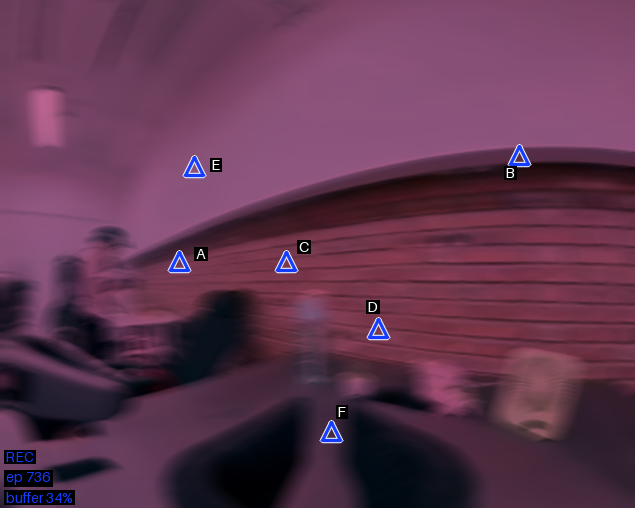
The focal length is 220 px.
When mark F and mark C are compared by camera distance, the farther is mark C.
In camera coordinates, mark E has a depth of 63.5 in.
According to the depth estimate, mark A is 75.7 in from the camera.
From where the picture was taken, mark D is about 30.9 in away.
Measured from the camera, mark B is 20.0 in away.
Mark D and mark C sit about 21.8 in from each other.
